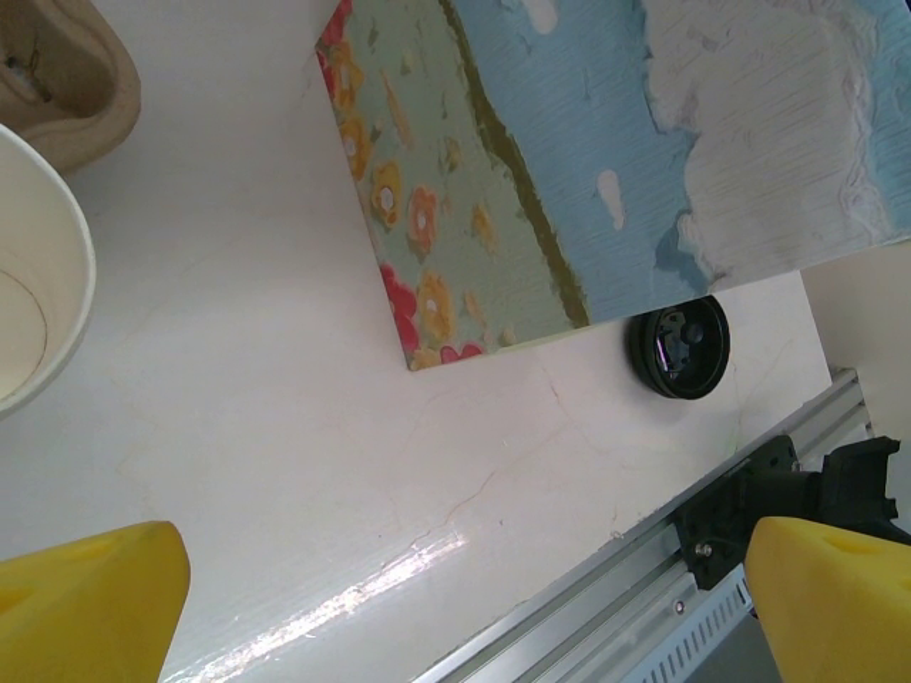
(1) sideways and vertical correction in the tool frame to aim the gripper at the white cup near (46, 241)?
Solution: 130 millimetres to the left / 25 millimetres up
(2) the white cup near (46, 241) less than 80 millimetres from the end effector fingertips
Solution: no
